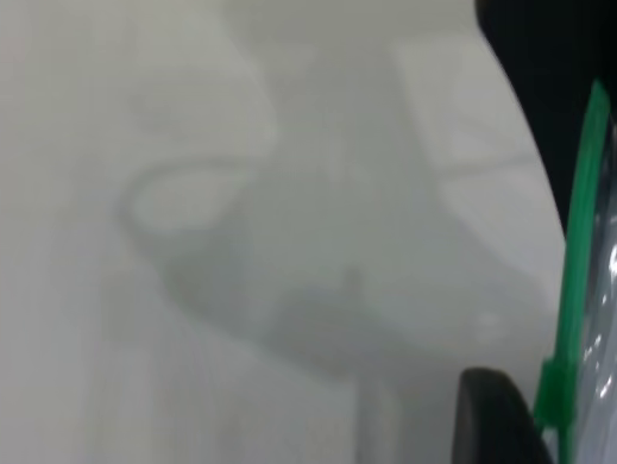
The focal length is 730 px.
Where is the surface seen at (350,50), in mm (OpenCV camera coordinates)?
(21, -92, 375)

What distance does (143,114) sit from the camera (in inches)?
13.61

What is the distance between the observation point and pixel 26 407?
0.276 m

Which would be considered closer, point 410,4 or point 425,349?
point 425,349

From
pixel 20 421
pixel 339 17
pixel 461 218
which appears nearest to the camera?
pixel 20 421

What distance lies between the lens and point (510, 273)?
1.056 feet

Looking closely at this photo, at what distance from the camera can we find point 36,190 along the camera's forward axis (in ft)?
1.054

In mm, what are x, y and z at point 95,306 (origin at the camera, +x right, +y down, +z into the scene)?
(-87, 30, 298)

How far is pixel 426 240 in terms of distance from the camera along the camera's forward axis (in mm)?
326

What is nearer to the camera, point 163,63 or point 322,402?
point 322,402

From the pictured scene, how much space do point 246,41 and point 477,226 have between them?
14.9 cm

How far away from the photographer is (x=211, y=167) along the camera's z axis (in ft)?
1.101

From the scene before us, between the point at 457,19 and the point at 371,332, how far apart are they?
186 mm

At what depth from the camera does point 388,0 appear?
1.291ft

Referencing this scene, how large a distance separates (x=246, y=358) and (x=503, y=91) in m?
0.192

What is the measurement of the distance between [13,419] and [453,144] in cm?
22.7

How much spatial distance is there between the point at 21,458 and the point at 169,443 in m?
0.053

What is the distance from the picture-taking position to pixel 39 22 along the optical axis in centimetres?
36.6

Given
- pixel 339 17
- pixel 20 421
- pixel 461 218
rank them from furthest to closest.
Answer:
pixel 339 17 → pixel 461 218 → pixel 20 421

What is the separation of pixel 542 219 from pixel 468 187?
36mm

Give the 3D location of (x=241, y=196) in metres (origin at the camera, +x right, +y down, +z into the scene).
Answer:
(-0.030, -0.016, 0.329)

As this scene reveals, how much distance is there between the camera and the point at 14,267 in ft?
0.994

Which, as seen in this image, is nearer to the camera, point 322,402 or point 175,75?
point 322,402
